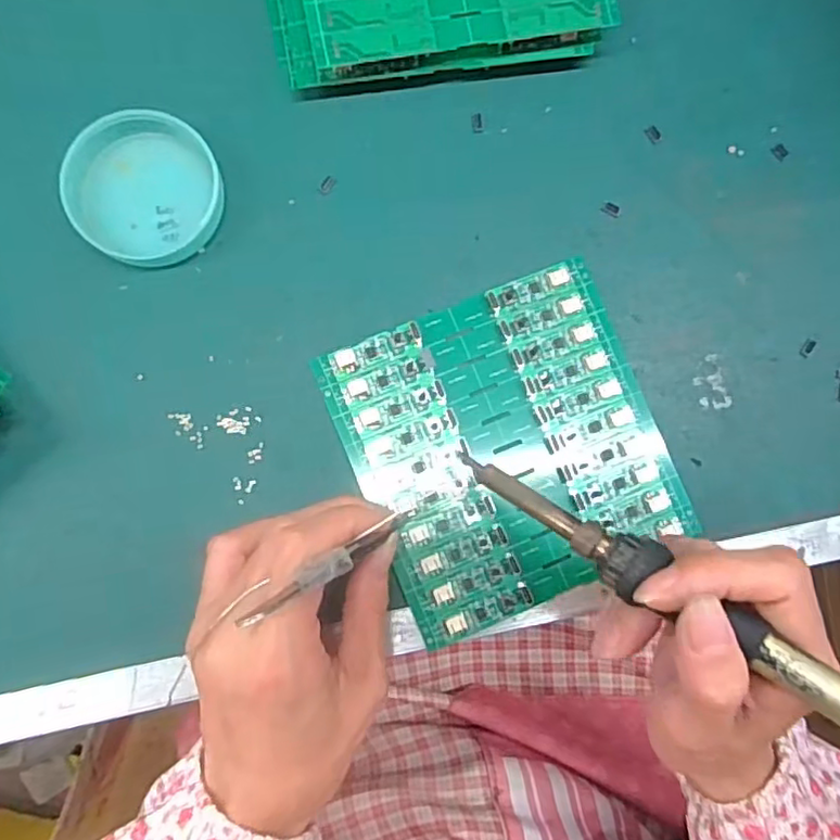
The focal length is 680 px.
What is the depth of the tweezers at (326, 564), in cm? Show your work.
Opposite edges: (252, 625), (391, 512)
Actual size across the view ~ 6.5 cm
Apparent size = sqrt((391 - 252)**2 + (625 - 512)**2) = 179 px
Depth = focal length * actual size / apparent size = 680 * 6.5 / 179 = 24.7 cm
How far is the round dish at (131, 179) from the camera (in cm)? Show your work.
Opposite edges: (57, 188), (224, 188)
Actual size across the view ~ 7.3 cm
Apparent size = 224 - 57 = 167 px
Depth = focal length * actual size / apparent size = 680 * 7.3 / 167 = 29.7 cm
